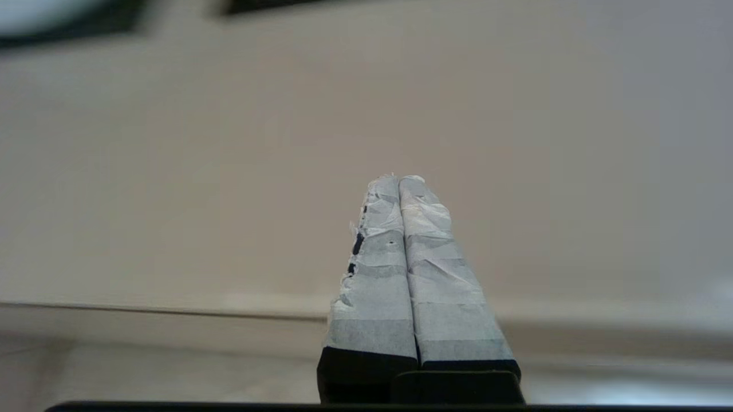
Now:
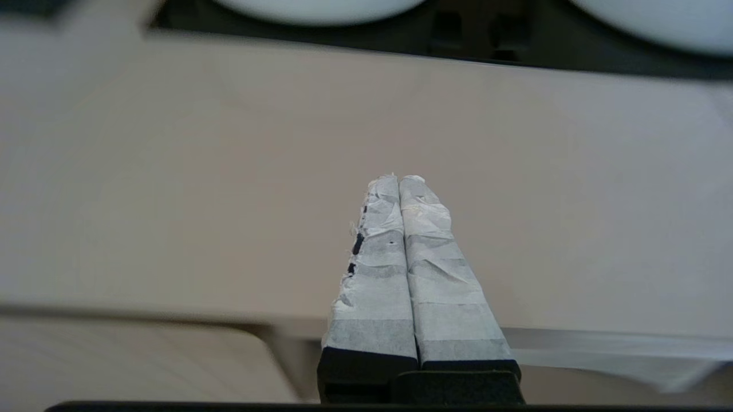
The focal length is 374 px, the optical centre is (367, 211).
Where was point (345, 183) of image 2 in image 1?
[432, 151]
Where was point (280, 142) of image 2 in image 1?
[358, 112]
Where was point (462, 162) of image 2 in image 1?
[574, 105]
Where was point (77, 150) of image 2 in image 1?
[175, 150]
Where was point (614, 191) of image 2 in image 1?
out of view
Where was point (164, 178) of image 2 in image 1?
[251, 169]
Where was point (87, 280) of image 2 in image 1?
[203, 277]
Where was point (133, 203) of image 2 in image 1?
[229, 198]
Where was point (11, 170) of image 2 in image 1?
[129, 177]
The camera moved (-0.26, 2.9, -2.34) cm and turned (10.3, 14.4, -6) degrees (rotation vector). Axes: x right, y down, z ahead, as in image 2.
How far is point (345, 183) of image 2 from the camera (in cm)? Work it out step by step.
Same point in image 1: (432, 151)
Lens distortion: small
Without the rotation = (432, 151) rotated by (-10.3, -14.4, 6) degrees = (339, 221)
Parallax in y = 221 - 183 = 38 px
Pixels from centre = 221 - 211 = 10 px
Depth = (focal length × move down - pixels from centre × move ahead) / parallax = (374 × 2.9 - 10 × (-2.34)) / 38 = (1084.6 - (-23.4)) / 38 = 1108 / 38 = 29.2 cm
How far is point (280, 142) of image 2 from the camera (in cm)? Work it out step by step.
Same point in image 1: (358, 112)
Lens distortion: small
Without the rotation = (358, 112) rotated by (-10.3, -14.4, 6) degrees = (270, 174)
Parallax in y = 174 - 142 = 32 px
Pixels from centre = 174 - 211 = -37 px
Depth = (focal length × move down - pixels from centre × move ahead) / parallax = (374 × 2.9 - (-37) × (-2.34)) / 32 = (1084.6 - 86.58) / 32 = 998.02 / 32 = 31.2 cm
